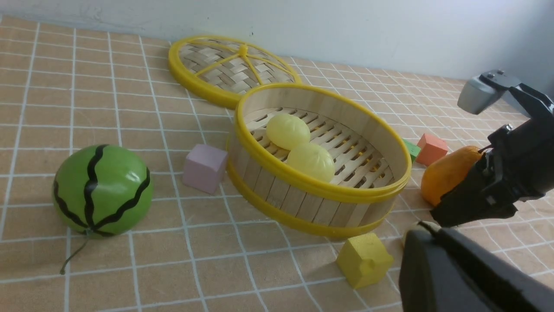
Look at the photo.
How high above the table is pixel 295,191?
44 mm

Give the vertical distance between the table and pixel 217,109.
0 mm

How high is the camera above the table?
284 mm

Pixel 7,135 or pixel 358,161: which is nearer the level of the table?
pixel 7,135

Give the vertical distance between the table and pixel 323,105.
43 mm

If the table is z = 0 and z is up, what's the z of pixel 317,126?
21 mm

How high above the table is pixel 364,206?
44 mm

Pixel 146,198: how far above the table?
47 mm

